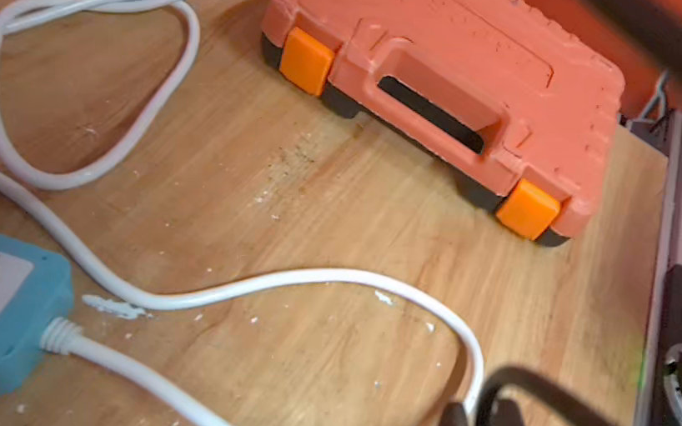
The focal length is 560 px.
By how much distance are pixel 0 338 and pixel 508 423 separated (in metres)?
0.247

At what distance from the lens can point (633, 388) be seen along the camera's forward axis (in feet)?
1.222

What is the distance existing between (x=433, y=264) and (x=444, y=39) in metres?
0.161

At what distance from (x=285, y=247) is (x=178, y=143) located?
0.091 m

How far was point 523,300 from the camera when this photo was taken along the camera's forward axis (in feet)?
1.267

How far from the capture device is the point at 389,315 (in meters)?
0.358

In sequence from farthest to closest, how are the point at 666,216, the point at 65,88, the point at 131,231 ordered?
the point at 666,216 → the point at 65,88 → the point at 131,231

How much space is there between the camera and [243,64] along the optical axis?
1.397 ft

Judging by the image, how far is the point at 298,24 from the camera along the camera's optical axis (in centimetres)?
39.4

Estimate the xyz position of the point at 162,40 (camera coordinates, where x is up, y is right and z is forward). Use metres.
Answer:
(0.115, -0.119, 0.418)

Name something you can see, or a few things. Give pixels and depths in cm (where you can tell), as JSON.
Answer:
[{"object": "thin black cable", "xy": [578, 417]}, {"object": "orange tool case", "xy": [438, 71], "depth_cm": 39.6}]

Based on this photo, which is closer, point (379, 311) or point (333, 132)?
point (379, 311)

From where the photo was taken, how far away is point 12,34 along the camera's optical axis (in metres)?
0.389

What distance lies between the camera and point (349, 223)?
38.2cm

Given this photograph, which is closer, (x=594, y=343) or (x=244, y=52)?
(x=594, y=343)

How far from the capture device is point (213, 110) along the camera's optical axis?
1.311 feet

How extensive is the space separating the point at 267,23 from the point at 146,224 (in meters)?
0.148

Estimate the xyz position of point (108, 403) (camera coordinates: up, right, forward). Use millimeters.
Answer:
(-77, -99, 305)
